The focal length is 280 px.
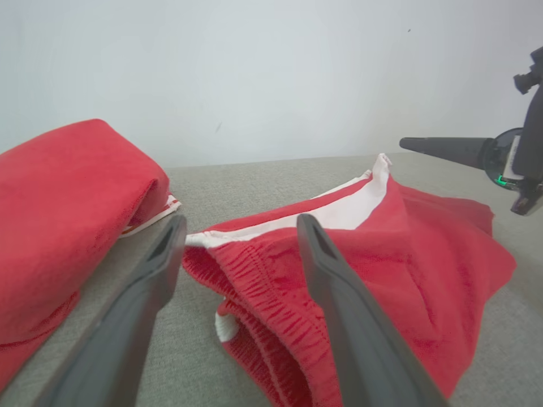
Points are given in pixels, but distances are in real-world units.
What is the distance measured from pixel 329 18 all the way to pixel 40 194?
0.530 metres

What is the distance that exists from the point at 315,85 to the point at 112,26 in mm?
361

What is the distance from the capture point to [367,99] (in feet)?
2.069

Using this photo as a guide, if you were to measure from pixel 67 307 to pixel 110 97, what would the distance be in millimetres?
367

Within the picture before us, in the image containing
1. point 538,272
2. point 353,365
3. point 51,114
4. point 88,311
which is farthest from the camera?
point 51,114

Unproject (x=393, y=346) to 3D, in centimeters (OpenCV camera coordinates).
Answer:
(2.7, 3.2, 6.2)

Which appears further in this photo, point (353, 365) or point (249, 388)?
point (249, 388)

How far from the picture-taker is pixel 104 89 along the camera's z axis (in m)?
0.390

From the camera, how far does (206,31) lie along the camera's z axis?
0.417 m

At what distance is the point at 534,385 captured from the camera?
182 mm

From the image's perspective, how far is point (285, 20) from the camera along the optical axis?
0.463 metres

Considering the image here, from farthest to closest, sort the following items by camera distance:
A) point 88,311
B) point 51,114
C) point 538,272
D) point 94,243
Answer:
1. point 51,114
2. point 538,272
3. point 88,311
4. point 94,243

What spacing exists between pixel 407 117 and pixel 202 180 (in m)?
0.596

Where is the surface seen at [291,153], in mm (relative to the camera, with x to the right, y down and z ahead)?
(43, -109, 615)

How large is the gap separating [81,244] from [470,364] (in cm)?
24.5

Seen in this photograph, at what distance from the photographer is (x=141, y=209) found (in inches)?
6.64

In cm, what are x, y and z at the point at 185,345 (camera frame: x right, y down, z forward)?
(-4.9, 8.2, 14.8)

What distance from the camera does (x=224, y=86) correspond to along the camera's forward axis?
0.474 meters

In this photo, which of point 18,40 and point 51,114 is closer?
point 18,40

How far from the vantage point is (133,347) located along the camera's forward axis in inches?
2.31

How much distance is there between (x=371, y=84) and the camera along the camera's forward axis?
2.012 feet

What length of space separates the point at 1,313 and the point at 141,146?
40.6 cm

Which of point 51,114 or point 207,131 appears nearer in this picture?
point 51,114
